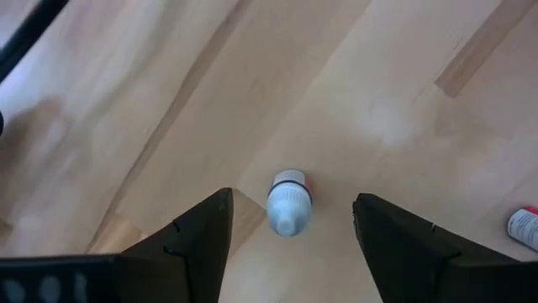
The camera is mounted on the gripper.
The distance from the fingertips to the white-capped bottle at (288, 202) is 0.4 inches.
